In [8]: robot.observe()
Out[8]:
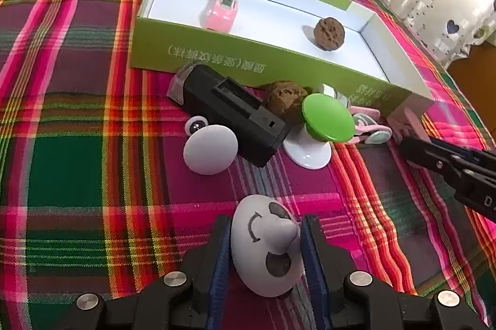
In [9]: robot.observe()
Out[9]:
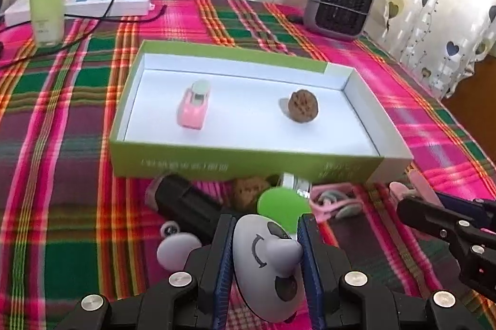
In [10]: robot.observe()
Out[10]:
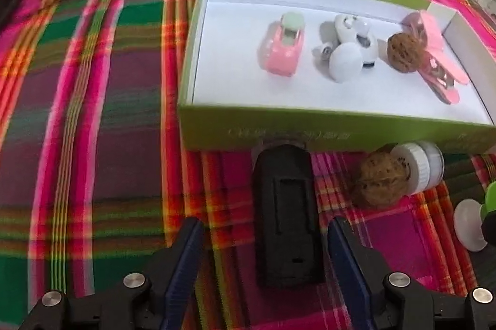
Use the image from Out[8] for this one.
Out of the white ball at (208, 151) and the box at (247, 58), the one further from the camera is the box.
